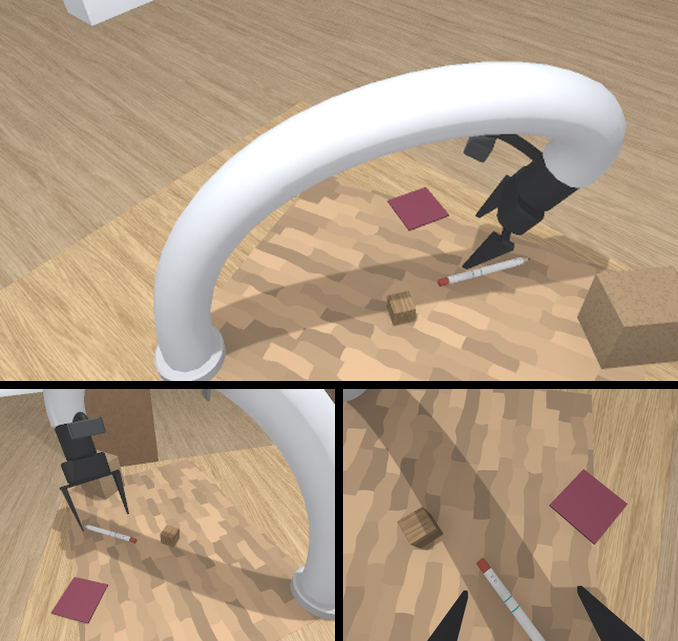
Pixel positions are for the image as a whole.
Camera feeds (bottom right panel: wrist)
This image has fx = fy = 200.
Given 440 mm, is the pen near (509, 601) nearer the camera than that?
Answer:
yes
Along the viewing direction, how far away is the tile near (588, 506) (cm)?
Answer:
Its depth is about 26.0 cm.
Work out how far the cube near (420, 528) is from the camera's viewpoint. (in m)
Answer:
Somewhere near 0.214 m.
